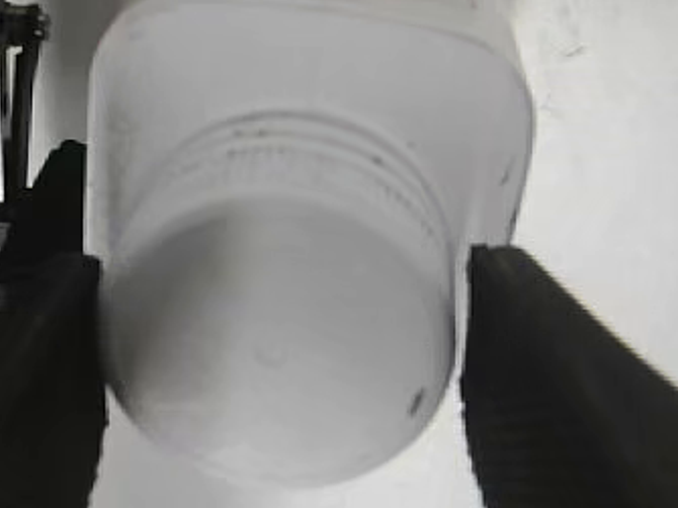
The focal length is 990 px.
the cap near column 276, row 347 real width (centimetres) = 3.8
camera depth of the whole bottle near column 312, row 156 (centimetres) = 10.9
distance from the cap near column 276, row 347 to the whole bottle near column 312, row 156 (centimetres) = 2.1
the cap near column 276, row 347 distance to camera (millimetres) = 107
